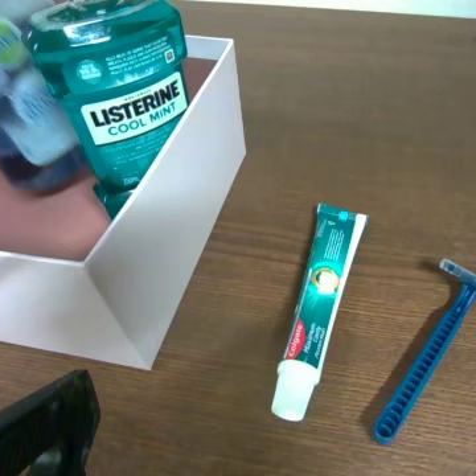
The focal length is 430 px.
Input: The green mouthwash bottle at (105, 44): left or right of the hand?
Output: left
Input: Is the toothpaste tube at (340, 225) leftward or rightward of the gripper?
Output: right
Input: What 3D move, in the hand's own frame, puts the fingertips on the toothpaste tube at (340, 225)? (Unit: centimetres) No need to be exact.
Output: right: 2 centimetres, down: 4 centimetres and forward: 19 centimetres
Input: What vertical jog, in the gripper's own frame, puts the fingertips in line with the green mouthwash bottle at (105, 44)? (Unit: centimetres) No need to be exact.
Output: up: 7 centimetres
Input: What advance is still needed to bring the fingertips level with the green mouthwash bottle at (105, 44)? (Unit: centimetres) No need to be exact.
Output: about 15 centimetres
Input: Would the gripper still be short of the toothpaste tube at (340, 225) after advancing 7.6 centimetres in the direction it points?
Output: yep
